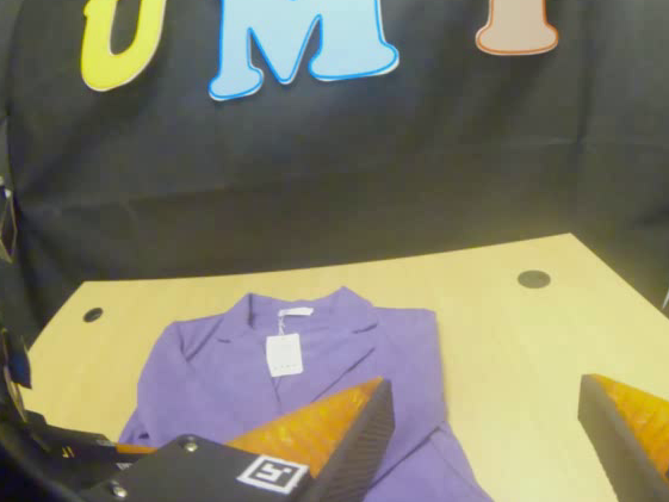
Q1. Farther one, the cardigan near (339, 355) or the spot at pixel (547, 184)?
A1. the spot at pixel (547, 184)

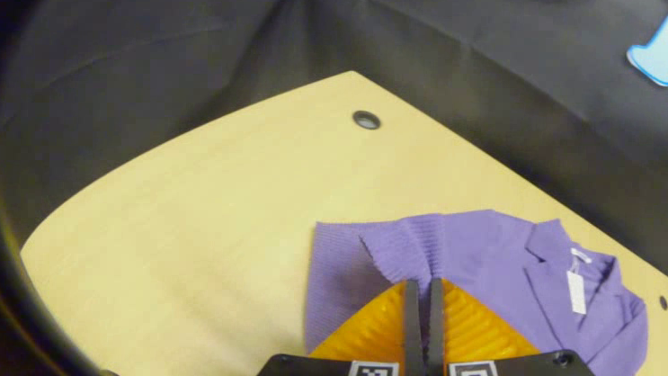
Q2. Farther one, the pale wooden worktop near (209, 225) or the sleeve near (396, 252)?
A2. the pale wooden worktop

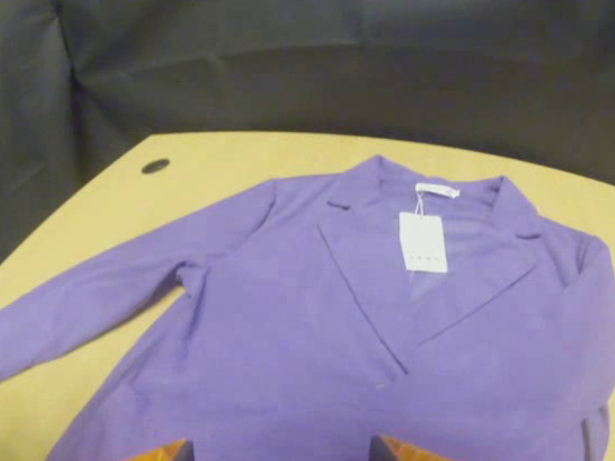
Q3. Farther one, the spot at pixel (12, 376) or the black cloth wall near (346, 68)?
A3. the black cloth wall near (346, 68)

